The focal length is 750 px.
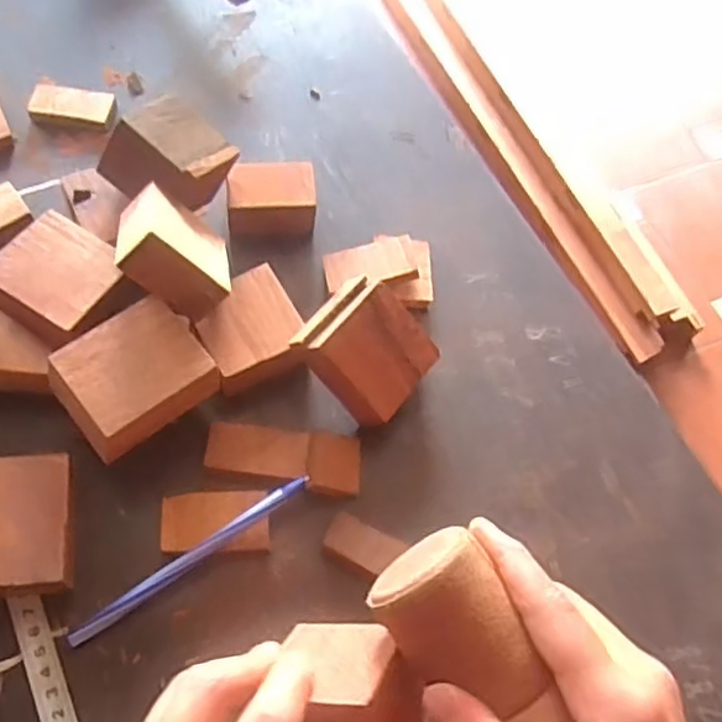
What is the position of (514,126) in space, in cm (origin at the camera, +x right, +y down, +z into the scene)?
(32.9, -50.7, 166.5)

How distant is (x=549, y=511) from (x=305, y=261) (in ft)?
0.671

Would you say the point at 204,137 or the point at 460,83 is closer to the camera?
the point at 204,137

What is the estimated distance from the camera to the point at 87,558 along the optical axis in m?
0.369

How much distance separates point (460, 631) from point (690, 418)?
4.251 feet

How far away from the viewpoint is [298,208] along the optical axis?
0.459m

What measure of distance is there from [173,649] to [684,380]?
4.335 ft

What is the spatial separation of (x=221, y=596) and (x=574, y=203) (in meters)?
1.311

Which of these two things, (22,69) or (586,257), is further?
(586,257)

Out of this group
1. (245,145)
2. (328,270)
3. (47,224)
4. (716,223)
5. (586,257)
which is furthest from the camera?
(716,223)

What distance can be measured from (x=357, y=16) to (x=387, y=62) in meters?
0.052

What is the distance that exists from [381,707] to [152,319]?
8.23 inches

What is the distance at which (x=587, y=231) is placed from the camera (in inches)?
57.93

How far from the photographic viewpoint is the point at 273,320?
41.2cm

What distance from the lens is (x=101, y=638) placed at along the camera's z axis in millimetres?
349

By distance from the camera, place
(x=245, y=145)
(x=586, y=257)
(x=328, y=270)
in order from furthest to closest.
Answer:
(x=586, y=257) → (x=245, y=145) → (x=328, y=270)

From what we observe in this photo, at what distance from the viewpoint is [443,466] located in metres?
0.413

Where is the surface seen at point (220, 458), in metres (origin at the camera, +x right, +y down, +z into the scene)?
(-0.075, 0.052, 0.392)

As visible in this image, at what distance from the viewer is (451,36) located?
5.837 feet

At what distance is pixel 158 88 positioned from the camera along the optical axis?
20.53 inches

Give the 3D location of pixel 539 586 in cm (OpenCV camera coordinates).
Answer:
(6.7, 8.6, 29.0)

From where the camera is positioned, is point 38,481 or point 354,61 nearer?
point 38,481

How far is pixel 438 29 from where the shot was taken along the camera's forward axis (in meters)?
1.792
